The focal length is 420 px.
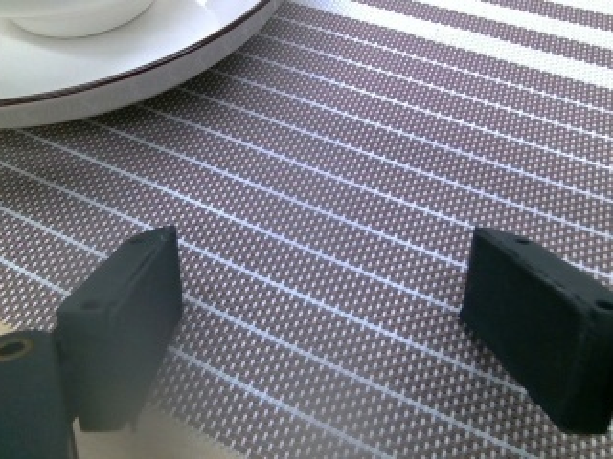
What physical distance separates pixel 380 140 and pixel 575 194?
6.0cm

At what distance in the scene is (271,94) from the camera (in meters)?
0.143

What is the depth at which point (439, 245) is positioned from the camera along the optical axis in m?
0.117

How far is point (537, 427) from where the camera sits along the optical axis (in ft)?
0.312

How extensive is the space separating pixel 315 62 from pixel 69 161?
90 millimetres

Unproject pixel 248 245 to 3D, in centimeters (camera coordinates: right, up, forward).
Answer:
(-1.6, -0.4, 11.4)

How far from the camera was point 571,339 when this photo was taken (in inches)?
2.58

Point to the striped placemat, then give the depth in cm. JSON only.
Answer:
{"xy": [416, 144], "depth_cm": 13.4}

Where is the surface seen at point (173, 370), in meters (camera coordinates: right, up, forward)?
(-0.032, -0.033, 0.097)

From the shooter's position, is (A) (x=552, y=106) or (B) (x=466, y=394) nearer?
(B) (x=466, y=394)

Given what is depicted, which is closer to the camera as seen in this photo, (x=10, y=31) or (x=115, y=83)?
(x=115, y=83)

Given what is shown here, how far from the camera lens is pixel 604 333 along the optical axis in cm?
6.3

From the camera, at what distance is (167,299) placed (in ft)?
0.253

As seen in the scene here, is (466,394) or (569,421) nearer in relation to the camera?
(569,421)

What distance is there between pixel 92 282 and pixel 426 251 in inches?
3.33

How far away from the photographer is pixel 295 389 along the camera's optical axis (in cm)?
9.7

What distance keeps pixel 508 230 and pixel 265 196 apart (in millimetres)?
70

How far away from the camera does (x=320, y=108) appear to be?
5.53 inches
